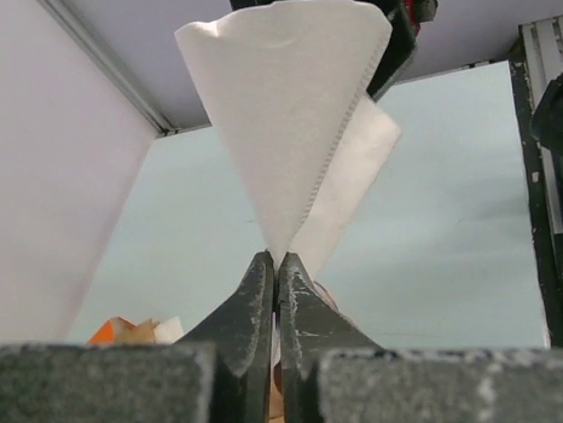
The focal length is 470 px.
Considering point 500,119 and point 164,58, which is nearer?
point 500,119

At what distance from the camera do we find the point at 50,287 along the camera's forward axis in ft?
2.563

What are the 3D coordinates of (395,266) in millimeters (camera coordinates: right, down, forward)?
(144, 69, 594)

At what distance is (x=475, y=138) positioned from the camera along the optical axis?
650 millimetres

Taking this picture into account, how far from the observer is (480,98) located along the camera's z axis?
2.258ft

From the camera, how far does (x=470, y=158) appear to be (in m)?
0.635

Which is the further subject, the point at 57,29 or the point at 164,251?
the point at 57,29

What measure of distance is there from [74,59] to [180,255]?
16.98 inches

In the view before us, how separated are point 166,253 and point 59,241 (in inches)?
7.35

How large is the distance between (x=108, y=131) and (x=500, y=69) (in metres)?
0.713

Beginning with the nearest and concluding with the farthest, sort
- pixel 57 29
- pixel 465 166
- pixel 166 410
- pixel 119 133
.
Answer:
1. pixel 166 410
2. pixel 465 166
3. pixel 57 29
4. pixel 119 133

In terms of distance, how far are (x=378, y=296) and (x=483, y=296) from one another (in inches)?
4.76

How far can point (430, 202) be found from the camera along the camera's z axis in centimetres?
62.4

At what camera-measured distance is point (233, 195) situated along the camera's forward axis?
80.4cm

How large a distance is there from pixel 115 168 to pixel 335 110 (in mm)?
866

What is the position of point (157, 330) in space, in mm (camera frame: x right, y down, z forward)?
(-182, 175, 694)

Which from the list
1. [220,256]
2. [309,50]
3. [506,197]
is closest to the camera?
[309,50]

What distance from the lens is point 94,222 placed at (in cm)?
87.5

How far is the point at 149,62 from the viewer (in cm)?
93.4

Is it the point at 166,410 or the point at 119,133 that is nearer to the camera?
the point at 166,410

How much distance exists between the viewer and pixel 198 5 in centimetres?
80.7

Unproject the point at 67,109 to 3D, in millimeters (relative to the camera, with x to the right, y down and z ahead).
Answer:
(-389, -185, 852)

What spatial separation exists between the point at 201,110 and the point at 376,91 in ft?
2.832
